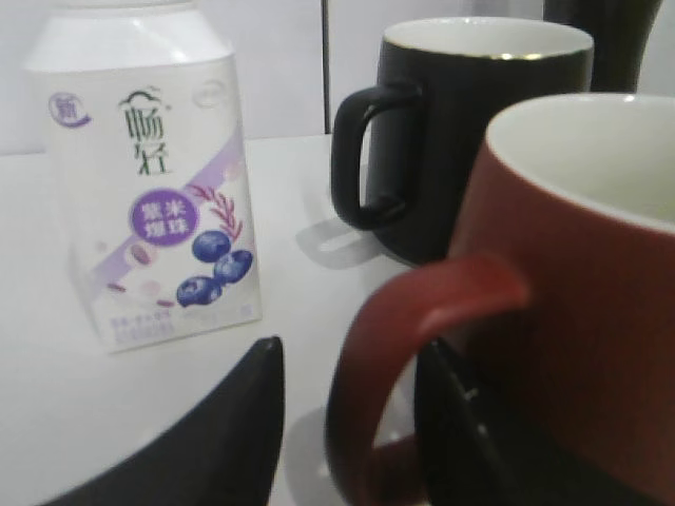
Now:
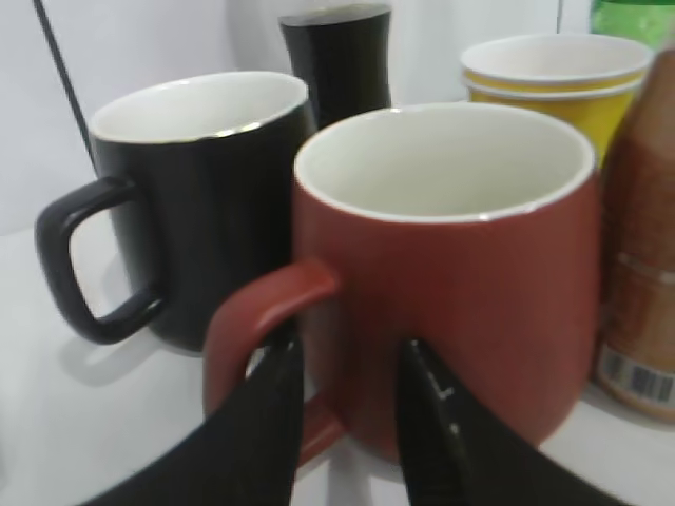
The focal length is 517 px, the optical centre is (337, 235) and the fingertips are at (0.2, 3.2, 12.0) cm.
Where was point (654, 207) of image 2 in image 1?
out of view
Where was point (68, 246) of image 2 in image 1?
[362, 136]
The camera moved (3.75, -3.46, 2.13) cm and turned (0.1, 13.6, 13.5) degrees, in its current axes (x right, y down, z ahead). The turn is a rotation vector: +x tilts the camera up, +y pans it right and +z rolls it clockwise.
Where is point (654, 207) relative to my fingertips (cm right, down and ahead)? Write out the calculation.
Same point in image 1: out of view, so can't triangulate
Estimated depth ≈ 13.6 cm
Right of the camera = (x - centre x) × depth / focal length = (654 - 337) × 13.6 / 517 = 8.3 cm
Down from the camera = (y - centre y) × depth / focal length = (207 - 235) × 13.6 / 517 = -0.7 cm
Offset = (right, down, depth) - fingertips = (8.3, -0.7, 13.6) - (0.2, 3.2, 12.0) = (8.1, -3.9, 1.6) cm
Is that point where the fingertips would close? no
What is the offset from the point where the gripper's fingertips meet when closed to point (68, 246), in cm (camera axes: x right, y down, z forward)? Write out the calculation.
Same point in image 1: (362, 136)
Lens distortion: small
Corrected for the turn = (362, 136) rotated by (-0.1, -13.6, -13.5) degrees = (215, 146)
Shift in x = 215 - 68 = 147 px
Pixels from centre = 215 - 337 = -122 px
Depth = (focal length × move right - pixels from centre × move ahead) / shift = (517 × 3.75 - (-122) × 2.13) / 147 = (1938.75 - (-259.86)) / 147 = 2198.61 / 147 = 15.0 cm
Right of the camera = (x - centre x) × depth / focal length = (68 - 337) × 15.0 / 517 = -7.8 cm
Down from the camera = (y - centre y) × depth / focal length = (246 - 235) × 15.0 / 517 = 0.3 cm
Offset = (right, down, depth) - fingertips = (-7.8, 0.3, 15.0) - (0.2, 3.2, 12.0) = (-8.0, -2.9, 3.0) cm
Is that point where the fingertips would close? no
